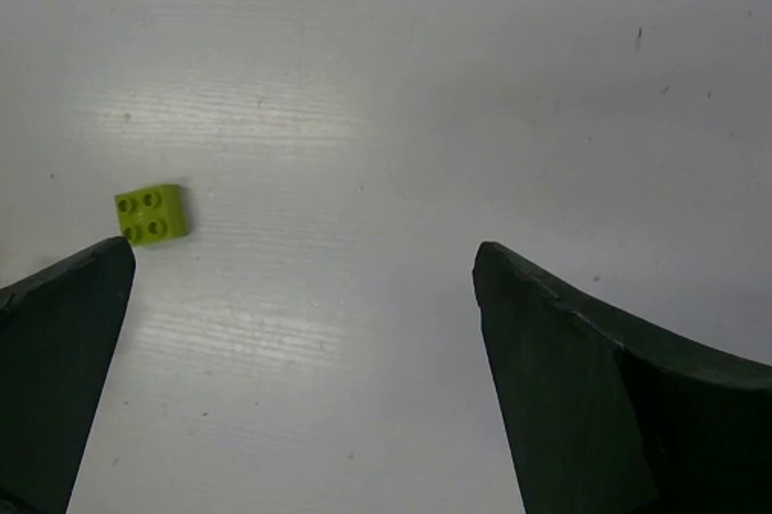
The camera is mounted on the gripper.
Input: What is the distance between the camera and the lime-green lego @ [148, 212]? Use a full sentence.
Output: The lime-green lego @ [148, 212] is at a depth of 340 millimeters.
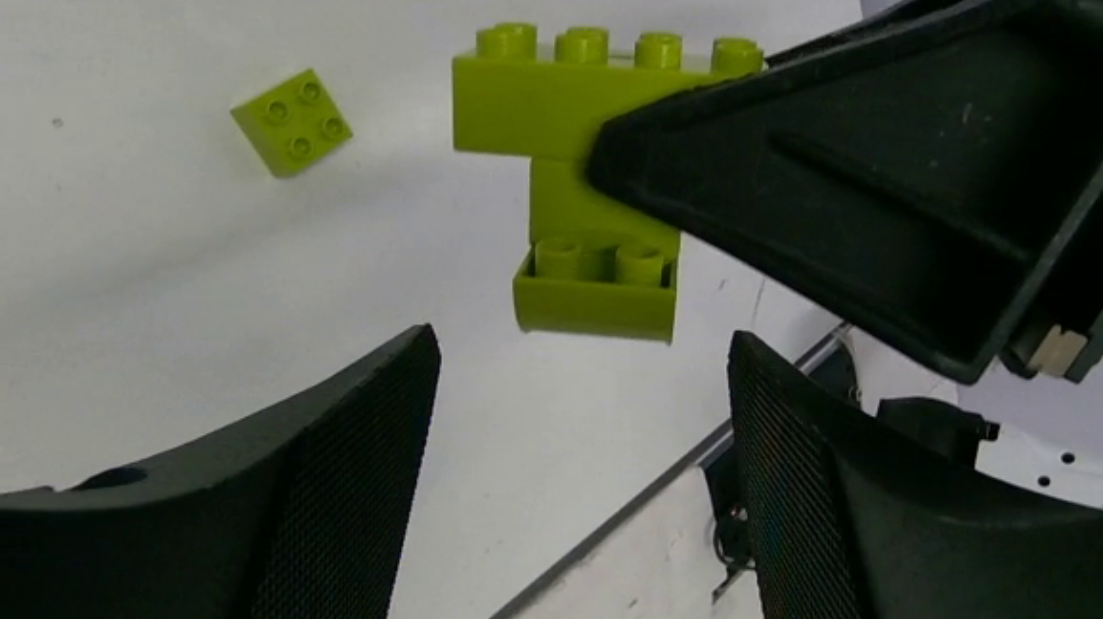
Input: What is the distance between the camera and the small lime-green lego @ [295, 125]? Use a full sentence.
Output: The small lime-green lego @ [295, 125] is at a depth of 292 millimeters.
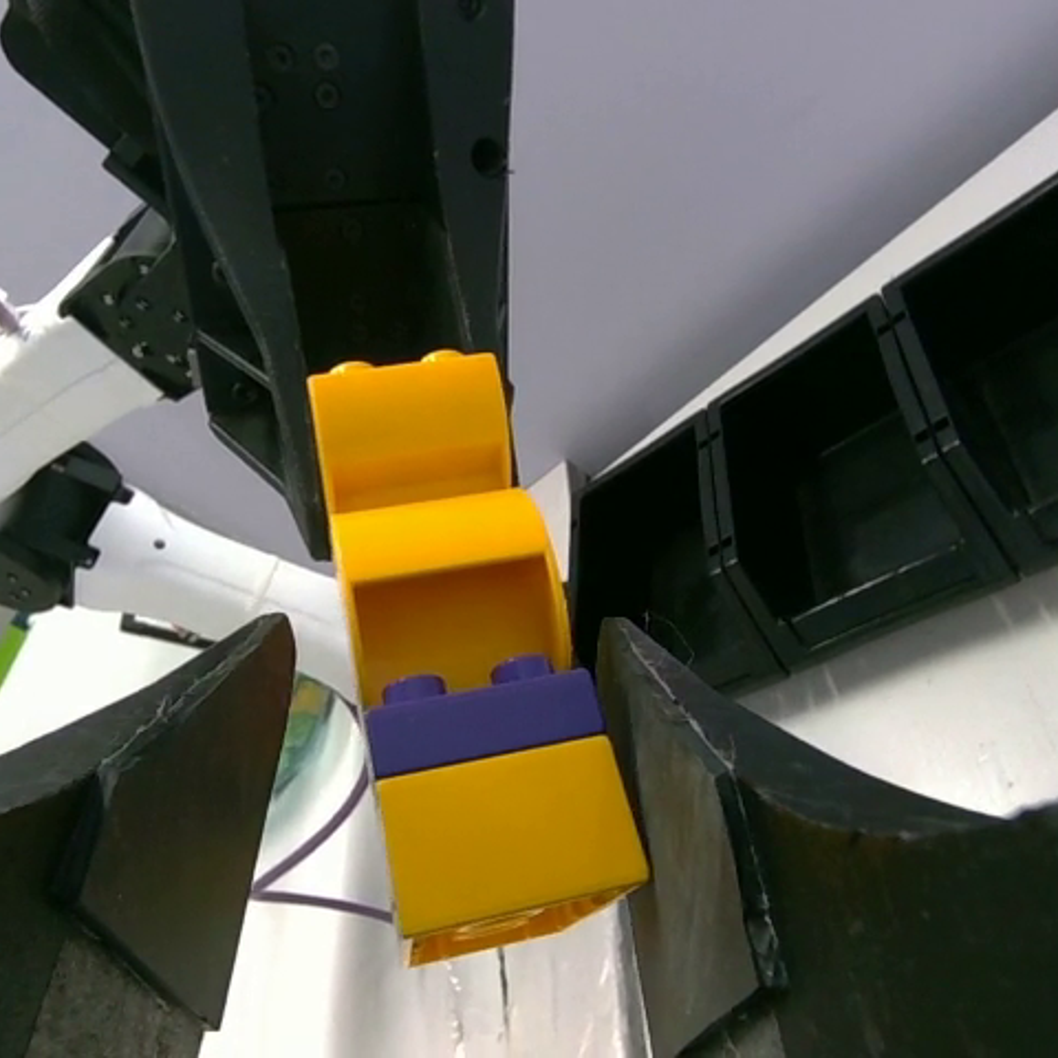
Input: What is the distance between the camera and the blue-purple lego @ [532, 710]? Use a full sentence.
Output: The blue-purple lego @ [532, 710] is at a depth of 117 millimeters.
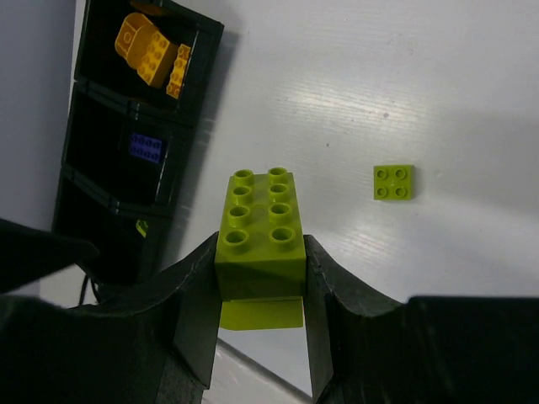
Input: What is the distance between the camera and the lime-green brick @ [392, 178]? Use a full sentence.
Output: The lime-green brick @ [392, 178] is at a depth of 294 millimeters.
